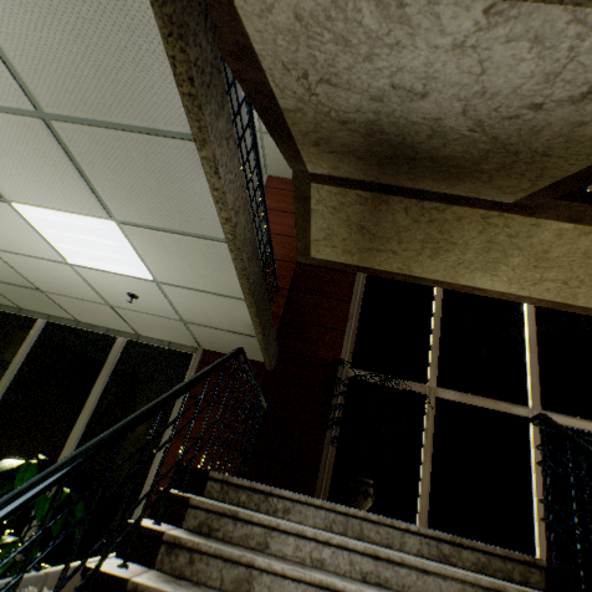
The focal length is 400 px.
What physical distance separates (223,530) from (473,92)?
2.91 meters

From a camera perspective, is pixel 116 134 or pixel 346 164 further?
pixel 346 164

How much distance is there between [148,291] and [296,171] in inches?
86.6

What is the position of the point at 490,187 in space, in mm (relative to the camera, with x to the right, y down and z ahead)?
(1898, -1072, 3809)

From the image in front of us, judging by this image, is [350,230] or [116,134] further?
[350,230]

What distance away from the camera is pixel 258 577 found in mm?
2138

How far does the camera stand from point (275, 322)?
19.8 ft

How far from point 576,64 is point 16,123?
3.06 meters

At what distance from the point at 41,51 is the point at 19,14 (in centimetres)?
17

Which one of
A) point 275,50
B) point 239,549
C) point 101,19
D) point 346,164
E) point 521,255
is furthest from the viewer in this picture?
point 521,255

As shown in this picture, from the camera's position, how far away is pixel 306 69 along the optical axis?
217 cm

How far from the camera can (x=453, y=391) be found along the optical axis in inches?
222

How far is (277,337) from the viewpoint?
592 centimetres

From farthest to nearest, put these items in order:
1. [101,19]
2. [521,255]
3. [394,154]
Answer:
[521,255] → [394,154] → [101,19]

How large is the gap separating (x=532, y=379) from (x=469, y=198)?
2.91 metres

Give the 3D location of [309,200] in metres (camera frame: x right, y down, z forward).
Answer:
(0.17, -1.25, 5.12)

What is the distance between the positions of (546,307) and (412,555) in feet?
16.3

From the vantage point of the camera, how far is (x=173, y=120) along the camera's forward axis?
2110mm

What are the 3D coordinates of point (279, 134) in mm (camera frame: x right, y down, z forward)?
(-145, -1421, 3421)

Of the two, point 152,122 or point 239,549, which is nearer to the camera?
point 152,122

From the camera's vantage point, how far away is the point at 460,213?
4670 mm

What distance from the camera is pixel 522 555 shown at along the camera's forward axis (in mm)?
2601

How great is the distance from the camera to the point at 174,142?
2258 mm
